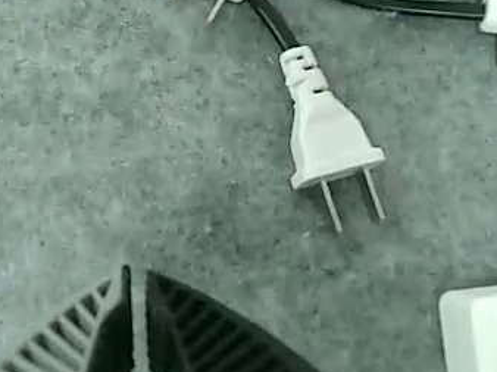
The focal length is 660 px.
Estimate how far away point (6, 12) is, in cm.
19.1
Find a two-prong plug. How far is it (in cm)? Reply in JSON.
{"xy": [331, 147], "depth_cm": 17.7}
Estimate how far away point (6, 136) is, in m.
0.181
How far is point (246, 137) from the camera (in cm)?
18.8
